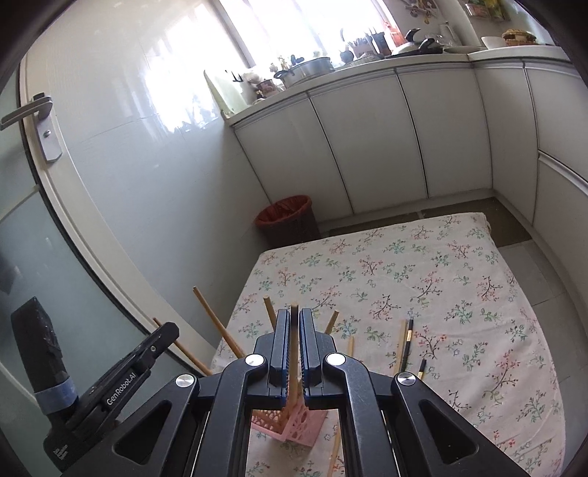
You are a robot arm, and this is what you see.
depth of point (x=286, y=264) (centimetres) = 58
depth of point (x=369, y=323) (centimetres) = 36
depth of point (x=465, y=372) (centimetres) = 21
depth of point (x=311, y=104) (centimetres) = 80
